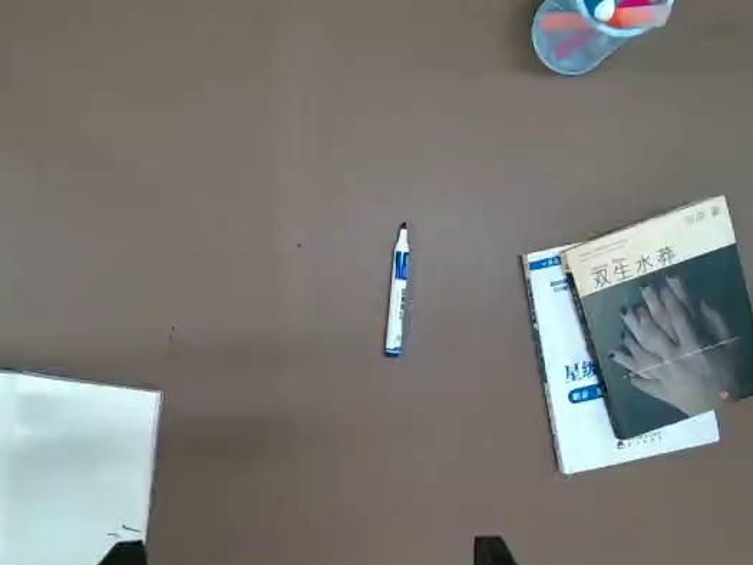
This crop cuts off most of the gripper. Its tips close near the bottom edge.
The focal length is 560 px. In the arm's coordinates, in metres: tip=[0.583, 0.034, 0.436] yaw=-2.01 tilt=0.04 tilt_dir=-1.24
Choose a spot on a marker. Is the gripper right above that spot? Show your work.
Marker: at (399, 254)
Spot straight below the gripper: (328, 362)
Gap right in the picture ≈ 0.073 m
Gap up in the picture ≈ 0.111 m
Picture right, in the arm's axes = (cos(yaw), sin(yaw)) = (cos(-2.01), sin(-2.01)) = (-0.425, -0.905)
Picture up, in the arm's axes = (-sin(yaw), cos(yaw)) = (0.905, -0.425)
Move = gap right × picture right + gap up × picture up = 0.073 × (-0.425, -0.905) + 0.111 × (0.905, -0.425) = (0.069, -0.113) m
New position = tip + move = (0.583, 0.034) + (0.069, -0.113) = (0.652, -0.079) m
Distance to move = √(0.069² + (-0.113)²) = 0.132 m
Lined up (within 0.02 m)? 0.132 ≥ 0.02, so no
